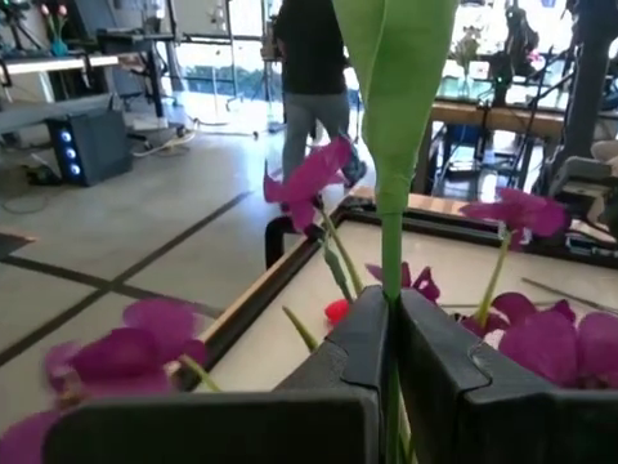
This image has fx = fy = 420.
Operator: Estimate the camera's range to the point at (119,242). (Unit: centimetres) No need to be exact. Just the number.
Robot: 265
Operator: i need the depth for the point at (134,258)
(Unit: centimetres) No need to be exact. Just the number.
Robot: 248
Operator: How much farther from the camera is the point at (151,165) than the point at (177,226)? (Unit: centimetres) No need to be exact. Just the number.
Robot: 116
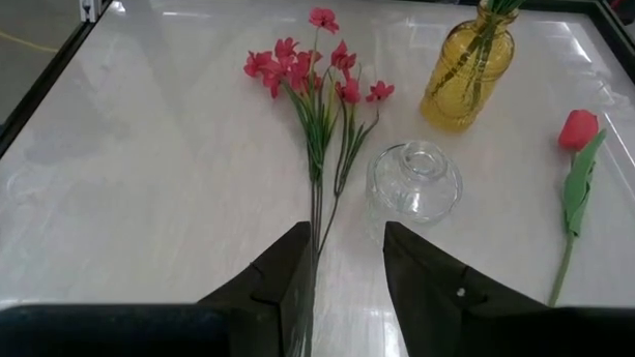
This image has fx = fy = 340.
Operator: Estimate the camera's range to the point at (442,71). (Unit: centimetres) No need to be exact. Just the number.
Robot: 33
Operator: i need the depth for the point at (483,202)
(Unit: centimetres) No need to be exact. Just the number.
Robot: 33
Operator: How much farther from the camera is the point at (211,129) than the point at (456,270)? (Unit: centimetres) No need to be exact. Just the number.
Robot: 29
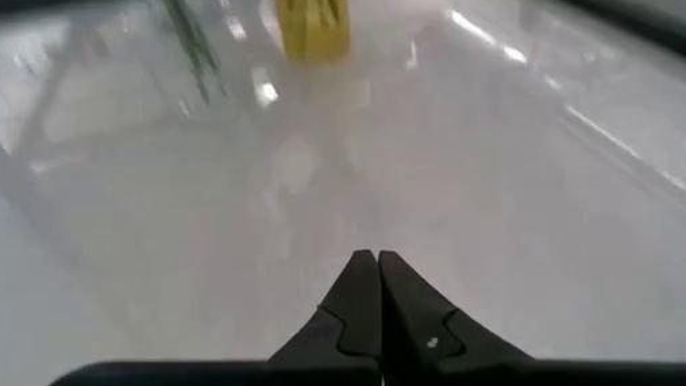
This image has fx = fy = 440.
Operator: Estimate the camera's range to the point at (181,120). (Unit: centimetres) No need to be exact. Just the number.
Robot: 32
Operator: i need the depth for the point at (35,339)
(Unit: centimetres) No need to be exact. Just the number.
Robot: 19
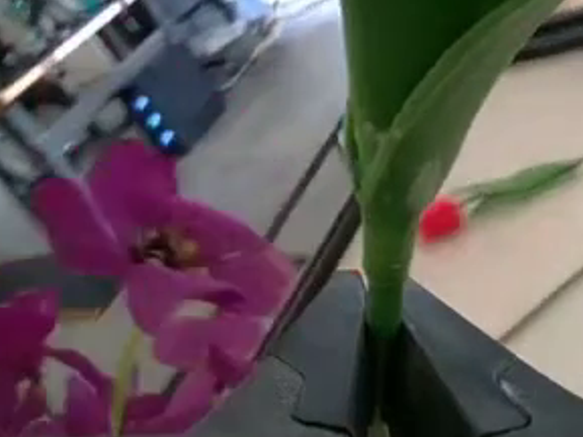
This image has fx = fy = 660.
Operator: Estimate the camera's range to the point at (17,255). (Unit: centimetres) No need to be exact. Just the number.
Robot: 383
Operator: i need the depth for the point at (25,17)
(Unit: centimetres) No need to be exact. Just the number.
Robot: 373
